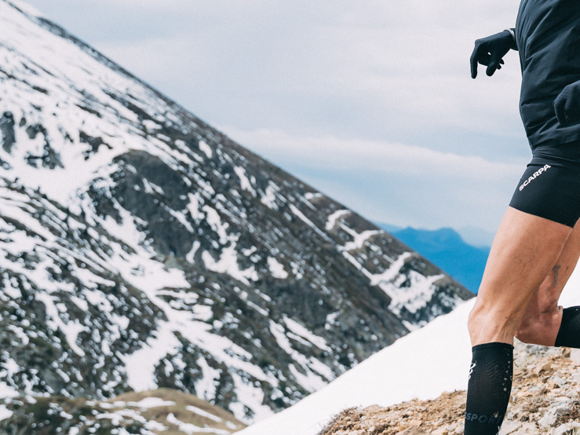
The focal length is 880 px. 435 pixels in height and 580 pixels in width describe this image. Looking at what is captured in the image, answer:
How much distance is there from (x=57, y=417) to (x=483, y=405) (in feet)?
238

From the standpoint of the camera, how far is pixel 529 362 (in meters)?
7.61

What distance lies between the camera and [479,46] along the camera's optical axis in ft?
15.9

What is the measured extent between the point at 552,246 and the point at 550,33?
998 mm

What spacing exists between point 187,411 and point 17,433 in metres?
14.4

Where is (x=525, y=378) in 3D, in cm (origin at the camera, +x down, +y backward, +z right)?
(135, -721, 197)

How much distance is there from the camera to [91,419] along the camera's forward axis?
72780mm

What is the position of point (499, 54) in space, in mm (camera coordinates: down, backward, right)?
(-937, -4898, 1208)

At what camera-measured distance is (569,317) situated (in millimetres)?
4480

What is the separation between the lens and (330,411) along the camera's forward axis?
31.0ft

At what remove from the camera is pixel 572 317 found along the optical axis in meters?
4.48

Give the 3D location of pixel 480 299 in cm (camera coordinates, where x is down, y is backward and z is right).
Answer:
(40, -423, 94)

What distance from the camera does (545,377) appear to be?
705 centimetres

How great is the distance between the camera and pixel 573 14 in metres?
3.87

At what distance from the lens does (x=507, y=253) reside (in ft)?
13.0

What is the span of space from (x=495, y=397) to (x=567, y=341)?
0.70 m

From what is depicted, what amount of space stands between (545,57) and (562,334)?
1477 mm

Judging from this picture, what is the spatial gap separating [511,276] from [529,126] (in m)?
0.73
